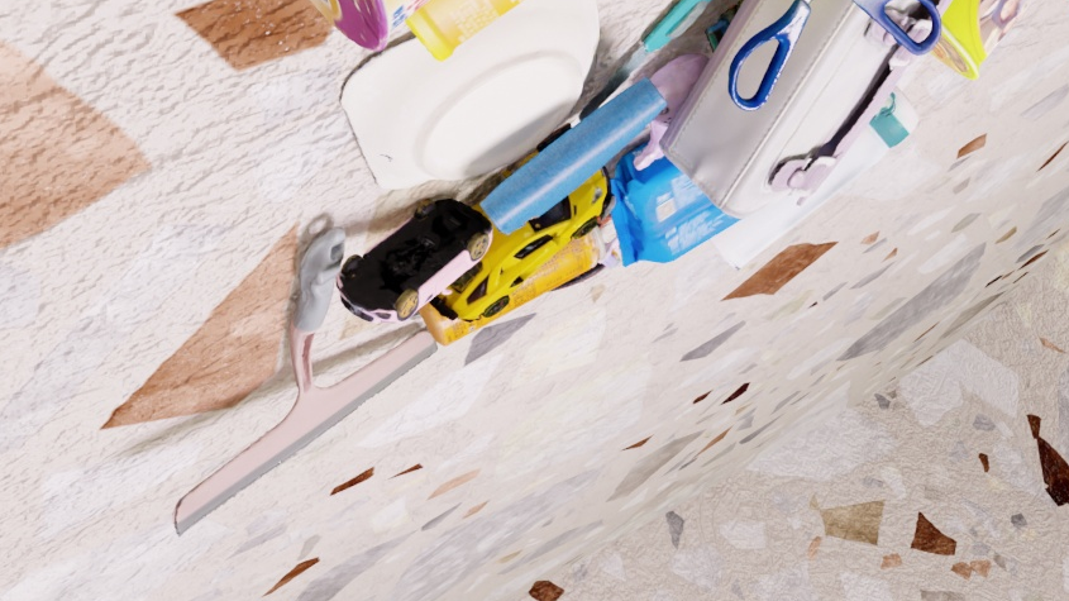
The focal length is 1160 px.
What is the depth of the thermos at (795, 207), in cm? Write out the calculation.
Edge pixels: (724, 260), (911, 105)
Actual size parallel to the image plane ≈ 22.9 cm
Size in pixels = √((911 - 724)² + (260 - 105)²) = 243 px
Depth = focal length × actual size / size in pixels = 1160 × 22.9 / 243 = 109.3 cm
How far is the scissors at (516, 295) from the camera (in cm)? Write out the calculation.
Edge pixels: (425, 330), (614, 236)
Actual size parallel to the image plane ≈ 18.0 cm
Size in pixels = √((614 - 425)² + (330 - 236)²) = 211 px
Depth = focal length × actual size / size in pixels = 1160 × 18.0 / 211 = 99.0 cm
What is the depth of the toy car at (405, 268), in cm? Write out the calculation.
Edge pixels: (348, 310), (483, 213)
Actual size parallel to the image plane ≈ 10.9 cm
Size in pixels = √((483 - 348)² + (310 - 213)²) = 166 px
Depth = focal length × actual size / size in pixels = 1160 × 10.9 / 166 = 76.2 cm
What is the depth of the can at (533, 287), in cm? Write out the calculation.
Edge pixels: (426, 331), (607, 245)
Actual size parallel to the image plane ≈ 15.4 cm
Size in pixels = √((607 - 426)² + (331 - 245)²) = 200 px
Depth = focal length × actual size / size in pixels = 1160 × 15.4 / 200 = 89.3 cm
